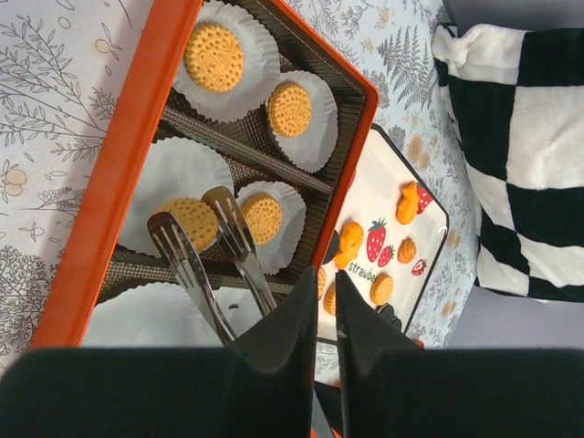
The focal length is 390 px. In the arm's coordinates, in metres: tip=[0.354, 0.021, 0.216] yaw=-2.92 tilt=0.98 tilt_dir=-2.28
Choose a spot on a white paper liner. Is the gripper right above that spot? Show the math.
White paper liner: pixel (224, 107)
Where the gripper would land: (106, 184)
Offset right in the picture ≈ 0.093 m
Offset up in the picture ≈ 0.048 m
Picture right, in the arm's axes = (cos(yaw), sin(yaw)) = (cos(-2.92), sin(-2.92)) = (-0.976, -0.220)
Picture up, in the arm's axes = (-sin(yaw), cos(yaw)) = (0.220, -0.976)
Move = offset right * picture right + offset up * picture up = 0.093 * (-0.976, -0.220) + 0.048 * (0.220, -0.976) = (-0.080, -0.067) m
New position = tip + move = (0.354, 0.021) + (-0.080, -0.067) = (0.274, -0.046) m
Distance to move = sqrt((-0.080)^2 + (-0.067)^2) = 0.104 m
Lined up (within 0.02 m)? 0.104 >= 0.02, so no
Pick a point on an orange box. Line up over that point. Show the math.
Orange box: pixel (74, 292)
Where the gripper would land: (106, 184)
Offset right in the picture ≈ -0.043 m
Offset up in the picture ≈ -0.054 m
Picture right, in the arm's axes = (cos(yaw), sin(yaw)) = (cos(-2.92), sin(-2.92)) = (-0.976, -0.220)
Picture up, in the arm's axes = (-sin(yaw), cos(yaw)) = (0.220, -0.976)
Move = offset right * picture right + offset up * picture up = -0.043 * (-0.976, -0.220) + (-0.054) * (0.220, -0.976) = (0.030, 0.062) m
New position = tip + move = (0.354, 0.021) + (0.030, 0.062) = (0.384, 0.083) m
Distance to move = sqrt(0.030^2 + 0.062^2) = 0.069 m
Lined up to begin with (within 0.02 m)? 0.069 >= 0.02, so no
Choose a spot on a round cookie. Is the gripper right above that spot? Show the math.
Round cookie: pixel (289, 107)
Where the gripper would land: (106, 184)
Offset right in the picture ≈ 0.157 m
Offset up in the picture ≈ 0.045 m
Picture right, in the arm's axes = (cos(yaw), sin(yaw)) = (cos(-2.92), sin(-2.92)) = (-0.976, -0.220)
Picture up, in the arm's axes = (-sin(yaw), cos(yaw)) = (0.220, -0.976)
Move = offset right * picture right + offset up * picture up = 0.157 * (-0.976, -0.220) + 0.045 * (0.220, -0.976) = (-0.143, -0.078) m
New position = tip + move = (0.354, 0.021) + (-0.143, -0.078) = (0.211, -0.057) m
Distance to move = sqrt((-0.143)^2 + (-0.078)^2) = 0.163 m
Lined up (within 0.02 m)? 0.163 >= 0.02, so no
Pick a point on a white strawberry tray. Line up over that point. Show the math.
White strawberry tray: pixel (386, 173)
Where the gripper would land: (106, 184)
Offset right in the picture ≈ 0.345 m
Offset up in the picture ≈ -0.053 m (measured in the arm's xy plane; from this camera angle, the point appears above the landing spot)
Picture right, in the arm's axes = (cos(yaw), sin(yaw)) = (cos(-2.92), sin(-2.92)) = (-0.976, -0.220)
Picture up, in the arm's axes = (-sin(yaw), cos(yaw)) = (0.220, -0.976)
Move = offset right * picture right + offset up * picture up = 0.345 * (-0.976, -0.220) + (-0.053) * (0.220, -0.976) = (-0.348, -0.024) m
New position = tip + move = (0.354, 0.021) + (-0.348, -0.024) = (0.006, -0.003) m
Distance to move = sqrt((-0.348)^2 + (-0.024)^2) = 0.349 m
Lined up to begin with (within 0.02 m)? 0.349 >= 0.02, so no
